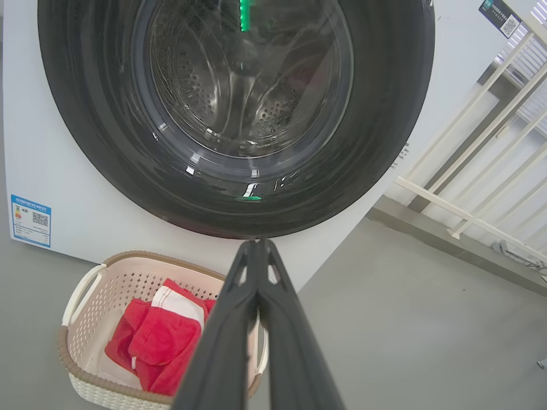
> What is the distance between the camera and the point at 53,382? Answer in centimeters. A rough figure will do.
35cm
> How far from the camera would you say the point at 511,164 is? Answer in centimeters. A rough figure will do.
145cm
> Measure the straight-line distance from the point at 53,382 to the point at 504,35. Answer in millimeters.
781mm
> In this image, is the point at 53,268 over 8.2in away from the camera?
yes
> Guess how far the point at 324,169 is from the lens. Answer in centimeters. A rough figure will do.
44cm
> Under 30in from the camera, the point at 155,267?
yes
